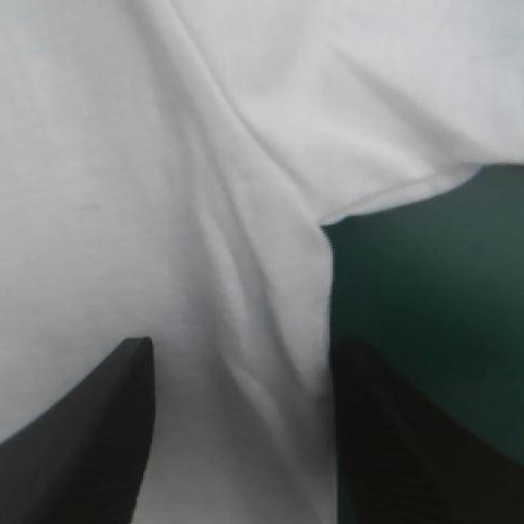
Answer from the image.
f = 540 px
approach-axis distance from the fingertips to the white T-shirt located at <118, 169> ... 16 mm
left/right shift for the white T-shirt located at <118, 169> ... left: 29 mm
